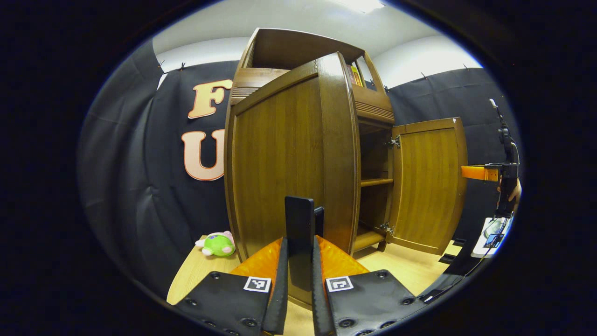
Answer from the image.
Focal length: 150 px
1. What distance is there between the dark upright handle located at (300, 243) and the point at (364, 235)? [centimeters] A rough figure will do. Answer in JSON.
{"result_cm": 60}
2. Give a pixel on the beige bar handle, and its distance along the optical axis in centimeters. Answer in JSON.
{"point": null, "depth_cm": null}
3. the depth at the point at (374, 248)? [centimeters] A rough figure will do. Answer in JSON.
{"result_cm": 55}
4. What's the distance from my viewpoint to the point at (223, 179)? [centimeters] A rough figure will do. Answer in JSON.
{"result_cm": 79}
